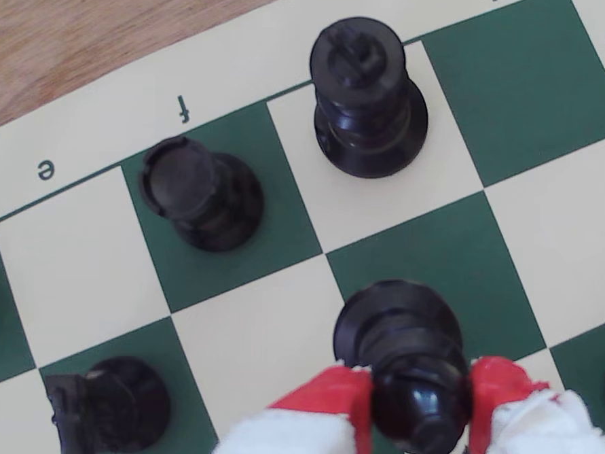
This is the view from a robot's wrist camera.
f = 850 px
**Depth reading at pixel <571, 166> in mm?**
175

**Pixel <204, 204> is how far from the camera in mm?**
152

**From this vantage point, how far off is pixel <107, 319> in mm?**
183

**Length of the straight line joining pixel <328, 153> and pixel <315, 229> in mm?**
17

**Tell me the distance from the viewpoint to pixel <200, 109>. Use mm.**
186

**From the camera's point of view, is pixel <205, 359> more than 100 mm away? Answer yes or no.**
yes

